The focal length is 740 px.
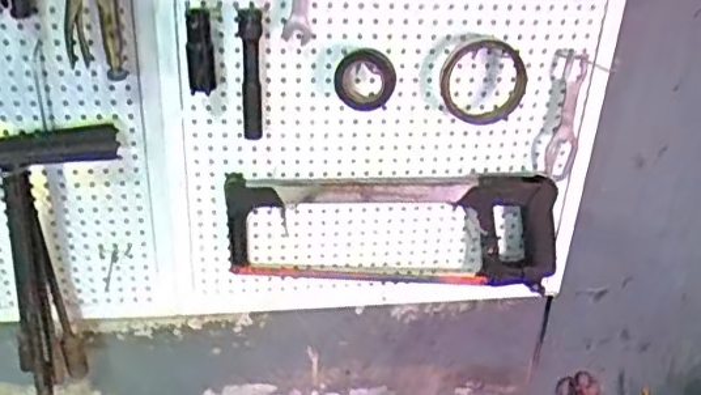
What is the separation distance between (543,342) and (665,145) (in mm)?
351

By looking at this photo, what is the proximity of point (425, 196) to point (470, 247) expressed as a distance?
0.105 m

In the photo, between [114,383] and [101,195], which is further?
[114,383]

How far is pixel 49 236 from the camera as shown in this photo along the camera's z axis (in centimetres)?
84.4

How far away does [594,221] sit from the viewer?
1.028m

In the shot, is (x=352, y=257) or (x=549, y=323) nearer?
(x=352, y=257)

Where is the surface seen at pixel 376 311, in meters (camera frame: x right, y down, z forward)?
(0.036, 0.160, 1.032)

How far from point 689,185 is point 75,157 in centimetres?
78.7

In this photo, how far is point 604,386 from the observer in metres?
1.144

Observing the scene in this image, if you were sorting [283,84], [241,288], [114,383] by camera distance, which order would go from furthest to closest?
[114,383] > [241,288] > [283,84]

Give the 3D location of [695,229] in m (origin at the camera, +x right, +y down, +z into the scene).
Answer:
(0.495, 0.046, 1.060)

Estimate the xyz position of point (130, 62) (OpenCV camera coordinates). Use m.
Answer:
(-0.224, -0.138, 0.751)

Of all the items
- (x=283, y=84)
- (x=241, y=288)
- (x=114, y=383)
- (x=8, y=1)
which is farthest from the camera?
(x=114, y=383)

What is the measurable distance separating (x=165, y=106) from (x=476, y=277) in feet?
1.410

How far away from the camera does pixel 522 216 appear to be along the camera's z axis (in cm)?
91.0

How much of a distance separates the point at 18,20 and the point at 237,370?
0.574m

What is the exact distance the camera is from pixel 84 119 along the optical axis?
78.0 cm

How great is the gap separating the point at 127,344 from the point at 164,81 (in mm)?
413

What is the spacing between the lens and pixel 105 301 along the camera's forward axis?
0.907 metres

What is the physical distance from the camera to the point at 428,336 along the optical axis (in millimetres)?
1070

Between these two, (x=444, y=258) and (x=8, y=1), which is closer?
(x=8, y=1)

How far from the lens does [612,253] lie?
105.2 centimetres

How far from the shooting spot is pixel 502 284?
0.943 m
